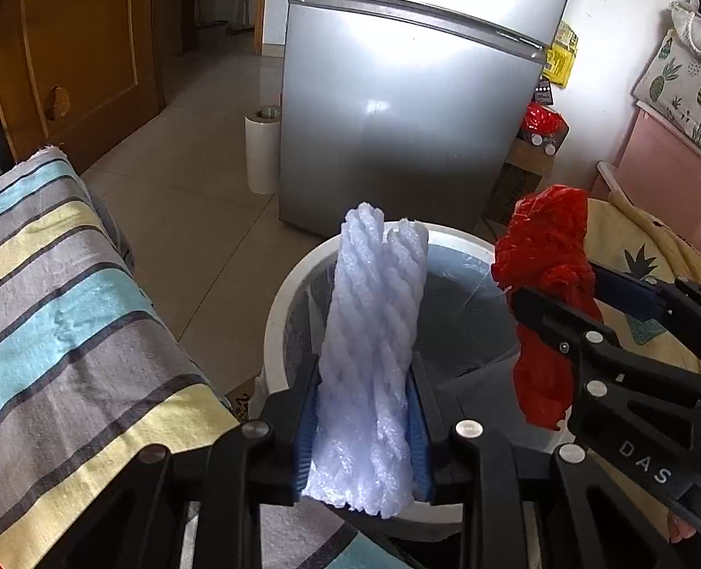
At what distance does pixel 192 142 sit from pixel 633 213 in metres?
1.411

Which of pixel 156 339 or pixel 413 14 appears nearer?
pixel 156 339

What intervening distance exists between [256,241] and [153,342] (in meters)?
0.763

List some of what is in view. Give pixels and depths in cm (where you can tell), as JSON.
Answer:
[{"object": "paper roll", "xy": [262, 148], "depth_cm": 89.1}, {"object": "silver fridge", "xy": [410, 101], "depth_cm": 56.4}, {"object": "white trash bin", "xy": [283, 297], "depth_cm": 23.6}, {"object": "pale lilac foam net sleeve", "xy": [373, 337]}]

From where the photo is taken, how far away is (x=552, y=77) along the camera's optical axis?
74.7 centimetres

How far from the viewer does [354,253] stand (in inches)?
4.85

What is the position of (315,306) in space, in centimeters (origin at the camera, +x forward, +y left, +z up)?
(27.6, 2.8, -1.8)

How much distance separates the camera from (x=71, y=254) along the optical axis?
0.592 ft

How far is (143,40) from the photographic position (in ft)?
3.239

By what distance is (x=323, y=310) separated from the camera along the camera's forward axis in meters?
0.289

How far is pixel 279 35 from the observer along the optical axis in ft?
6.274

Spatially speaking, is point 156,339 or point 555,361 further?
point 156,339

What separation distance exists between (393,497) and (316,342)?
0.686 feet

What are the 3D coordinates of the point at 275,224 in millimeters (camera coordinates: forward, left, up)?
(946, 209, 166)

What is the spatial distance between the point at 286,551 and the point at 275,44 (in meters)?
2.633

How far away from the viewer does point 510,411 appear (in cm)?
27.1

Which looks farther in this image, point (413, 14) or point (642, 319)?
point (413, 14)

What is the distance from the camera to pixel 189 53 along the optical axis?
2049mm
